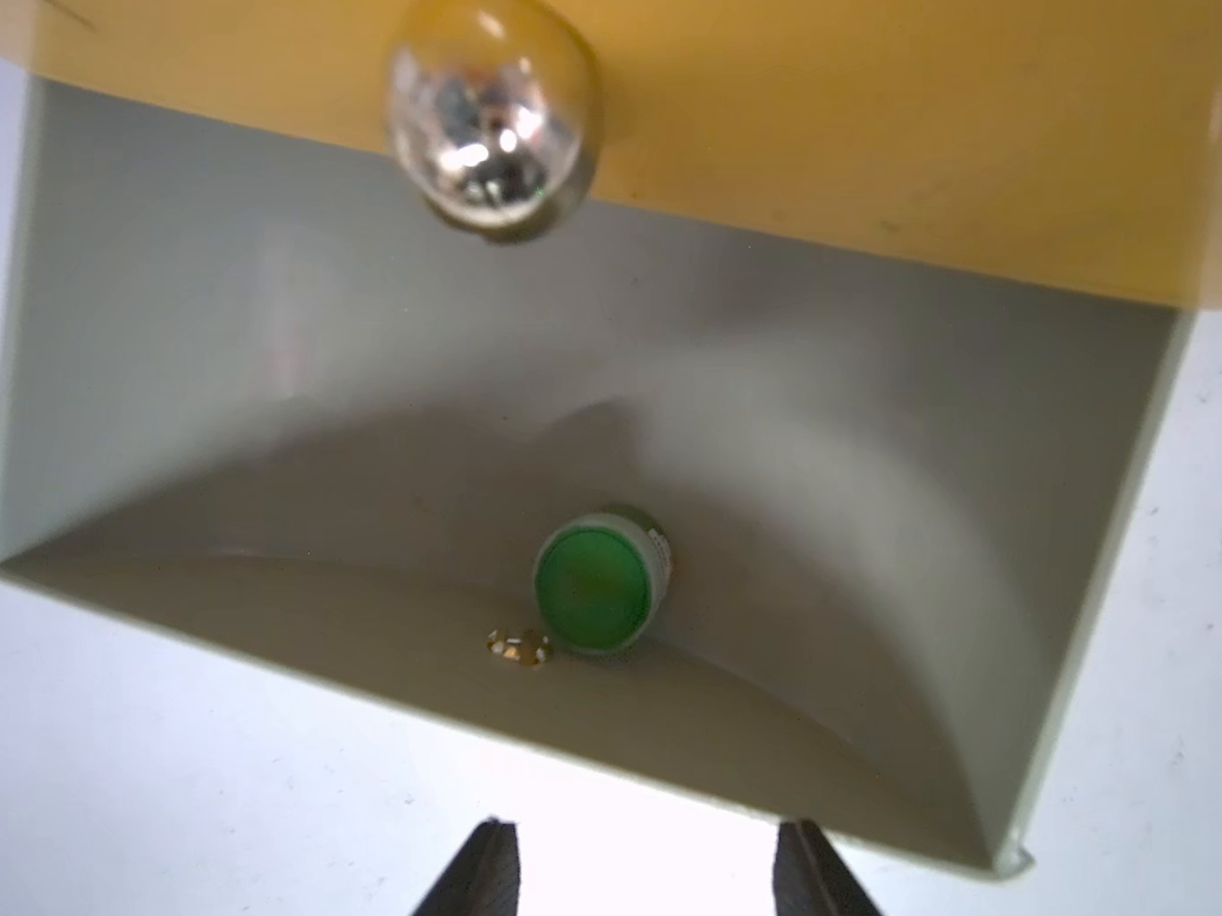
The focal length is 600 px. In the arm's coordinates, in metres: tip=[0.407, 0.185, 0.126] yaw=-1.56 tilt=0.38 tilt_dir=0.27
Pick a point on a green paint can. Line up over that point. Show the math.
Green paint can: pixel (604, 560)
Going straight down, the gripper lands at: (678, 631)
Offset right in the picture ≈ -0.017 m
Offset up in the picture ≈ 0.033 m
Picture right, in the arm's axes = (cos(yaw), sin(yaw)) = (cos(-1.56), sin(-1.56)) = (0.011, -1.000)
Picture up, in the arm's axes = (-sin(yaw), cos(yaw)) = (1.000, 0.011)
Move = offset right * picture right + offset up * picture up = -0.017 * (0.011, -1.000) + 0.033 * (1.000, 0.011) = (0.033, 0.017) m
New position = tip + move = (0.407, 0.185) + (0.033, 0.017) = (0.440, 0.202) m
Length of the move = sqrt(0.033^2 + 0.017^2) = 0.037 m
Lined up already (within 0.02 m)? 0.037 >= 0.02, so no
